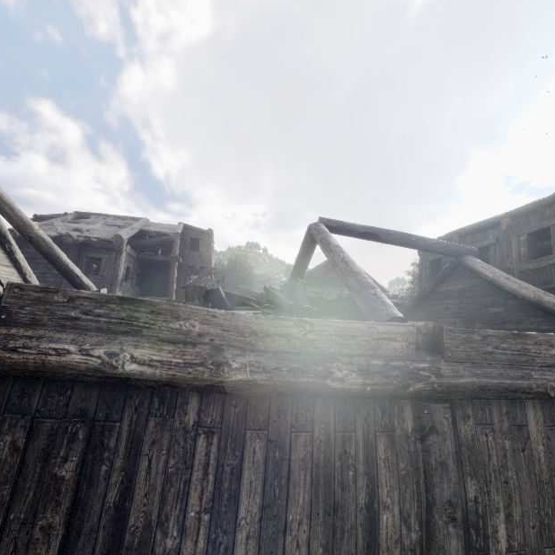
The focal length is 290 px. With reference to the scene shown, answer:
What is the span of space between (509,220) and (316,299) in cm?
736

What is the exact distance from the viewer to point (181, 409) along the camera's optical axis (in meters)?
2.85

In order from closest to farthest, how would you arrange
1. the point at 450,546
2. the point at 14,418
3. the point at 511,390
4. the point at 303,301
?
the point at 14,418 < the point at 450,546 < the point at 511,390 < the point at 303,301

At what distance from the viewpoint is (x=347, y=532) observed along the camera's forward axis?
2.86 meters

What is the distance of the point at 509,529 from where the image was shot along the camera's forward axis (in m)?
3.14

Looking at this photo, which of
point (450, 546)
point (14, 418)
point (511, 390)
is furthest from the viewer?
point (511, 390)

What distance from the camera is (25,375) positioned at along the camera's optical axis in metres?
2.59

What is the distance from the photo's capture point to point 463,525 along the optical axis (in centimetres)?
305

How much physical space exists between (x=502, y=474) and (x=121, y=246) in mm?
17290

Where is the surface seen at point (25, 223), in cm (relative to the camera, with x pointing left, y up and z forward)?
(682, 146, 779)

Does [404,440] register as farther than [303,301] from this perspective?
No

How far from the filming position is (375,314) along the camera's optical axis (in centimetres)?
413

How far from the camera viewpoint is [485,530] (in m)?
3.08

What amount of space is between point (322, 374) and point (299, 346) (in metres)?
0.38

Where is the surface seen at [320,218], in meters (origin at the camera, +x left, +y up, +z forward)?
(-1.28, 1.76, 8.63)

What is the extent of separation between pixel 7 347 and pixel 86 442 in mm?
1087

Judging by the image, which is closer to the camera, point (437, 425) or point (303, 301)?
point (437, 425)

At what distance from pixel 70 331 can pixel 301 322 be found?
2.28 metres

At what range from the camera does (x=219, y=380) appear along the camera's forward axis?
2865 millimetres

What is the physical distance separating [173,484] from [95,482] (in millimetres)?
675

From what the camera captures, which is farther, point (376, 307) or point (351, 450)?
point (376, 307)

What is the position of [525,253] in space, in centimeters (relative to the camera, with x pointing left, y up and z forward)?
(-825, 78, 953)

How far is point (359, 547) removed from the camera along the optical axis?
2.85m
